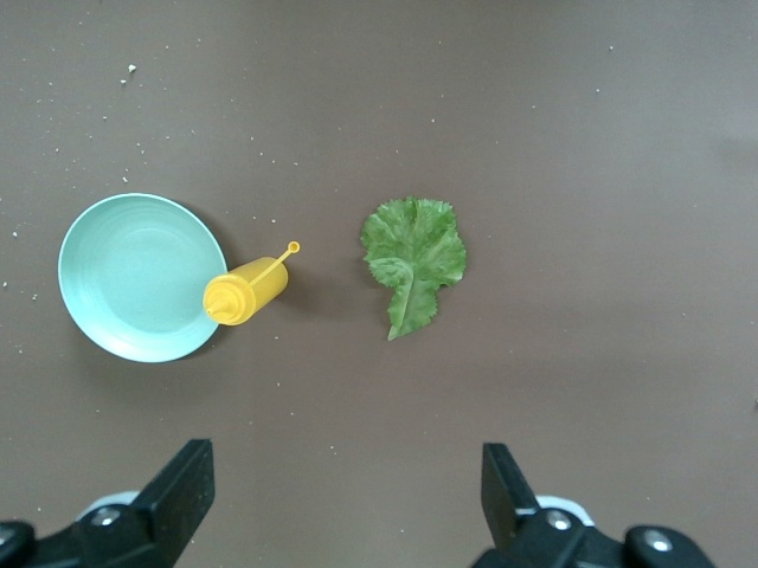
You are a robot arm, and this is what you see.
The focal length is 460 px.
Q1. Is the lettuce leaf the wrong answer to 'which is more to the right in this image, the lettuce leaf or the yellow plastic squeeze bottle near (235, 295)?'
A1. no

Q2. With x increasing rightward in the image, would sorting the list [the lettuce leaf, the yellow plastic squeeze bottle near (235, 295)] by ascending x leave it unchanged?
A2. no

